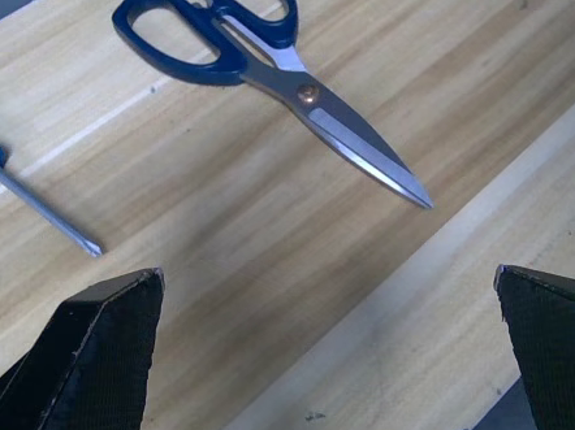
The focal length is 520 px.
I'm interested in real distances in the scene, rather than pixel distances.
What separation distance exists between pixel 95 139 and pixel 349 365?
0.149 metres

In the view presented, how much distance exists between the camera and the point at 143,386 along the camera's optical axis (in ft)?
0.293

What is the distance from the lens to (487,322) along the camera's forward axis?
179mm

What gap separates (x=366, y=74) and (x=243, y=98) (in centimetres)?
5.7

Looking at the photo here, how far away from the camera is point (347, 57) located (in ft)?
0.805

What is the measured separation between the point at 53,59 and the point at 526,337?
9.81 inches

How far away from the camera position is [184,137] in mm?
229

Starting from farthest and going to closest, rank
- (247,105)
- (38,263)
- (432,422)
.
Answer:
(247,105), (38,263), (432,422)

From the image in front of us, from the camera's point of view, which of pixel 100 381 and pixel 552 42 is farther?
pixel 552 42

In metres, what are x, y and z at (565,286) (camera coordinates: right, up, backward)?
(0.047, -0.012, -0.085)

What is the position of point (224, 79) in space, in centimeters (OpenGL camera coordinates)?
(-2.8, 6.1, -23.4)

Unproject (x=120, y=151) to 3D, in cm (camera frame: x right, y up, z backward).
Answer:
(-7.4, 2.8, -22.8)

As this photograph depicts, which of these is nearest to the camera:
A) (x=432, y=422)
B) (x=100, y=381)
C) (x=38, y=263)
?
(x=100, y=381)

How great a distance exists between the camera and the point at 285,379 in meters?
0.173

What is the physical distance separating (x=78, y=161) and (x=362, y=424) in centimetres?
16.1

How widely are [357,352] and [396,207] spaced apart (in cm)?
6.1

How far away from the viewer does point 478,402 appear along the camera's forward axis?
0.167 m

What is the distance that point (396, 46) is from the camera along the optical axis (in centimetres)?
24.7

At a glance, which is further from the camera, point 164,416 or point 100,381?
point 164,416

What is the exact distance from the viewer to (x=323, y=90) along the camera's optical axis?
226mm

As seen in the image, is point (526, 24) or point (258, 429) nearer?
point (258, 429)

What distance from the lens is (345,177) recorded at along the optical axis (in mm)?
212

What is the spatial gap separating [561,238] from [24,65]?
255 mm
